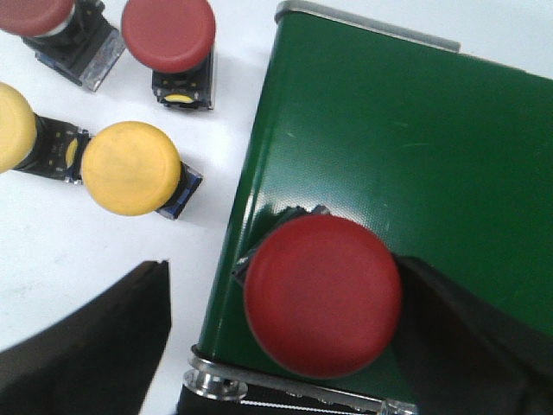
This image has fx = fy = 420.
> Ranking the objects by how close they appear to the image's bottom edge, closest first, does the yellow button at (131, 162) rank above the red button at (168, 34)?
Yes
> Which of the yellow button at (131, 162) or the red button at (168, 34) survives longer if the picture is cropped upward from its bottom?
The red button
